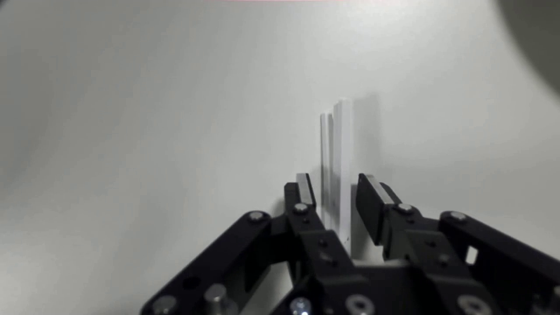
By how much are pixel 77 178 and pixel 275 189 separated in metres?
0.12

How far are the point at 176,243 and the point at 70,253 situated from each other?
63 millimetres

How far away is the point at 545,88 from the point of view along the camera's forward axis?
17.2 centimetres

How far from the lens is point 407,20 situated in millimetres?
178

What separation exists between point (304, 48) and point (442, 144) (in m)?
0.10

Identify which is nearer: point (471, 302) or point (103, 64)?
point (471, 302)

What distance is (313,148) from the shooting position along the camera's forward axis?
0.575ft

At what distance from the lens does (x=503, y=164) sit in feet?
0.56

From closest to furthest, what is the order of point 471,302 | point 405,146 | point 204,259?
point 471,302, point 204,259, point 405,146

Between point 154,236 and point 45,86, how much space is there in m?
0.12

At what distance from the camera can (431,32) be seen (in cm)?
17.7

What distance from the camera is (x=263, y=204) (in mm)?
174

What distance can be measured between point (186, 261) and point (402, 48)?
17.8 cm

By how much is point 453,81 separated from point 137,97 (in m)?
0.19

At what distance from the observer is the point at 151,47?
18.4 centimetres

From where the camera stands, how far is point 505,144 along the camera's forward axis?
0.17 meters

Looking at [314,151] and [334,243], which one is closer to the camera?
[334,243]

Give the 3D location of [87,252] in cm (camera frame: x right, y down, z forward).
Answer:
(-11.0, 5.6, 17.6)

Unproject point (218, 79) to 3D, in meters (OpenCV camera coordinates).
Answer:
(-0.034, -0.047, 0.181)

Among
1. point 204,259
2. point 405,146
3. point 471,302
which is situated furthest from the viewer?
point 405,146

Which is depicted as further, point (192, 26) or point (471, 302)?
point (192, 26)

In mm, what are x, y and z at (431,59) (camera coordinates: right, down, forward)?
(92, -57, 176)

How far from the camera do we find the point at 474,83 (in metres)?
0.17
